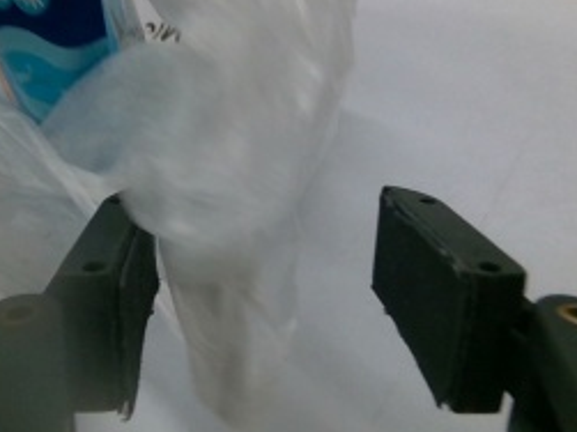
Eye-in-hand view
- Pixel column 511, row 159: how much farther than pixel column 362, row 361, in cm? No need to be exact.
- 6 centimetres
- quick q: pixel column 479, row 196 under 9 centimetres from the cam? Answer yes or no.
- No
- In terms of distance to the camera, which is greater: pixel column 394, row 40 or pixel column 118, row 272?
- Pixel column 394, row 40
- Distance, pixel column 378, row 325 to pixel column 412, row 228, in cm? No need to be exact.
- 10 centimetres
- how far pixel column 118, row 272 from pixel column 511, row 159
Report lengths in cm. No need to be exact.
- 20 centimetres
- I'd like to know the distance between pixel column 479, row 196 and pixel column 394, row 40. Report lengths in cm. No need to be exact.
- 13 centimetres
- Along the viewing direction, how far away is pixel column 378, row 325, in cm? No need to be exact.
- 18 centimetres
